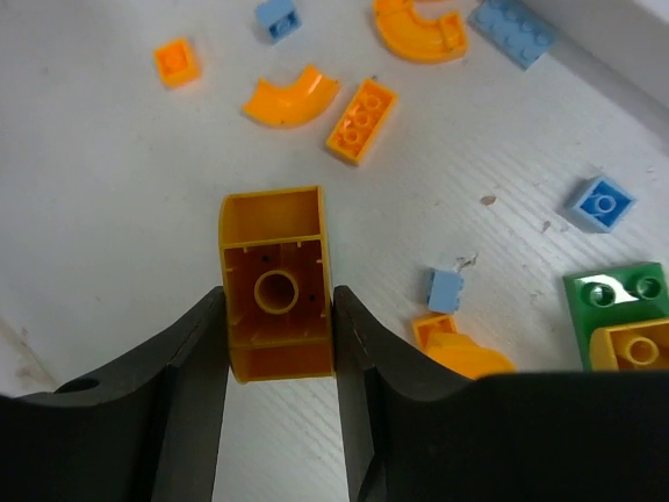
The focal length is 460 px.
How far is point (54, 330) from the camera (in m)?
0.226
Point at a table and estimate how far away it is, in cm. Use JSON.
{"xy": [66, 187], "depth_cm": 22.5}
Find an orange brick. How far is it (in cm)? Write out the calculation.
Pixel: (275, 286)
Opposite edges: (268, 192), (285, 377)
Span in the image = √((285 − 268)² + (377 − 192)²) = 186 px
Real span ≈ 5.7 cm
Distance = focal length × real span ÷ span in the image = 460 × 5.7 ÷ 186 = 14.1 cm
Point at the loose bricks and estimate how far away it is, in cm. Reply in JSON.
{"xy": [292, 94], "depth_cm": 19.6}
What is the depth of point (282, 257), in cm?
13.8
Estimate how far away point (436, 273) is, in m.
0.177
